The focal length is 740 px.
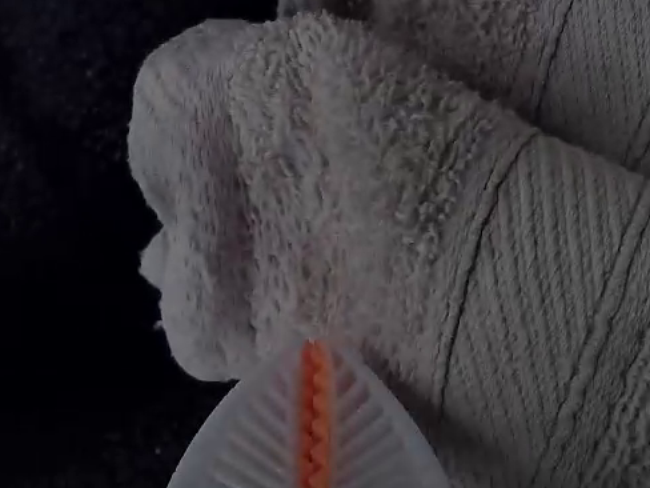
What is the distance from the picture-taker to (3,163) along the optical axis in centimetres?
23.0

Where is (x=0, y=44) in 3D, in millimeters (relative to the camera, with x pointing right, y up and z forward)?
(-120, 74, 240)

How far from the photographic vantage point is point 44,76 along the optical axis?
220 mm

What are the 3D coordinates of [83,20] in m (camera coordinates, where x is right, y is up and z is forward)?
(-0.075, 0.070, 0.211)

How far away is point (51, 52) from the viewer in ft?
0.721

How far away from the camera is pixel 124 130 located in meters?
0.196

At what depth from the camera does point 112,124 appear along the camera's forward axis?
0.652 ft

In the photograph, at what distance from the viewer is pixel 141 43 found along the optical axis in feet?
0.638

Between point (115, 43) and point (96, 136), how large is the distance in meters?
0.028

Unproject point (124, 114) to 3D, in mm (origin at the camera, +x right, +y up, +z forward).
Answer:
(-55, 36, 196)

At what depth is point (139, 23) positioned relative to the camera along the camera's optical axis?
196 mm

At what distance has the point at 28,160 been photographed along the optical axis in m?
0.221

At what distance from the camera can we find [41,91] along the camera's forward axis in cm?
22.0
